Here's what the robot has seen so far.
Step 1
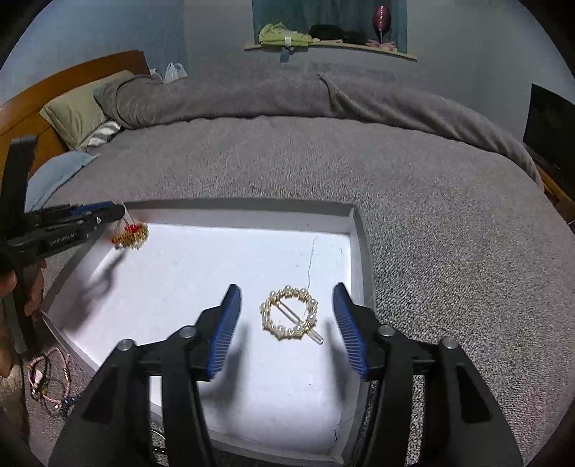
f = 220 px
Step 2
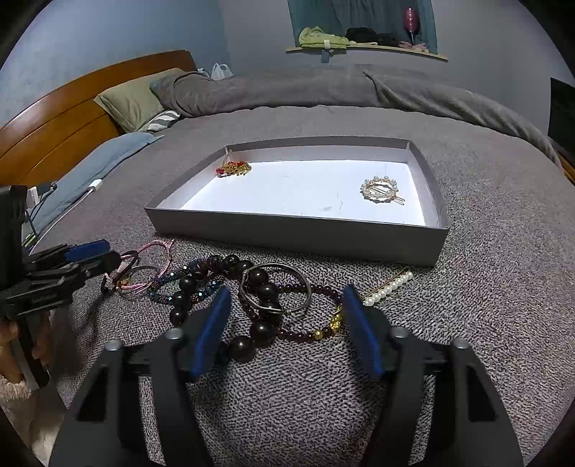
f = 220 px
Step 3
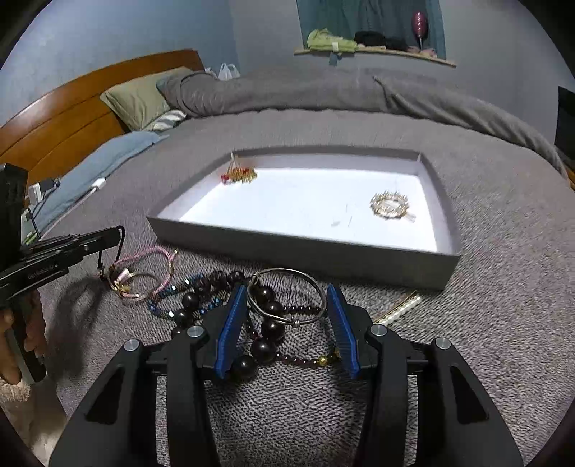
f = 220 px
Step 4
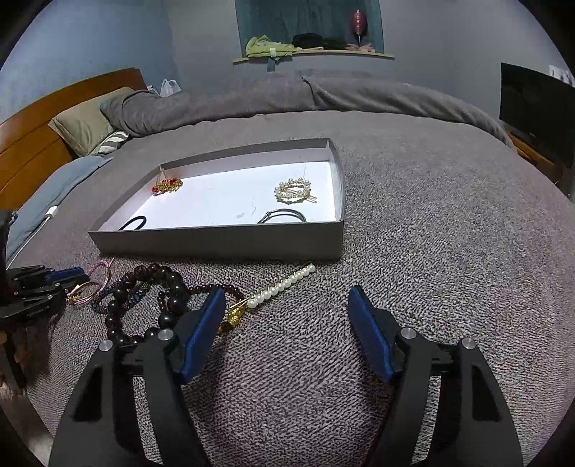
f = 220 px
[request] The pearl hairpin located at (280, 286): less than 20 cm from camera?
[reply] Yes.
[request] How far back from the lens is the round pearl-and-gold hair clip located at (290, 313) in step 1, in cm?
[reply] 15.2 cm.
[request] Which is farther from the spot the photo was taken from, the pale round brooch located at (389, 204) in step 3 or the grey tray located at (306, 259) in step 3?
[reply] The pale round brooch.
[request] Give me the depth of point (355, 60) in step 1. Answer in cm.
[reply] 147.9 cm.
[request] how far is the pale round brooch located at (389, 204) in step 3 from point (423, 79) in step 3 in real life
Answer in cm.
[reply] 119.4 cm.
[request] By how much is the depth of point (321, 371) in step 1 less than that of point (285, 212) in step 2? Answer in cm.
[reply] 10.5 cm.
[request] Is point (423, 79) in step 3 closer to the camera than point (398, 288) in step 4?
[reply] No.
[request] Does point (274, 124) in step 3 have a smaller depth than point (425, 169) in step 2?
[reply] No.
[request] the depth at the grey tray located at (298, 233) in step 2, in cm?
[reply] 15.9 cm.
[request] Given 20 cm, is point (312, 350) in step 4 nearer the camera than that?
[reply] Yes.
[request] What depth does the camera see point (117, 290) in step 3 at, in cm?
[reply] 16.6 cm.
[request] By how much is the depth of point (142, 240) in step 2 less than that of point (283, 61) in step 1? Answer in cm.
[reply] 136.6 cm.
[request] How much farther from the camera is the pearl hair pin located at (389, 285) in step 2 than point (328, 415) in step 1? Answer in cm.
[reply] 3.8 cm.
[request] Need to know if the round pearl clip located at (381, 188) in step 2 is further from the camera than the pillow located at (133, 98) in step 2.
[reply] No.
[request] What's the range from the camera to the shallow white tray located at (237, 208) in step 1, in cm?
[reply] 21.4 cm.
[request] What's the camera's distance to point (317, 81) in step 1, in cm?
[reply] 52.7 cm.
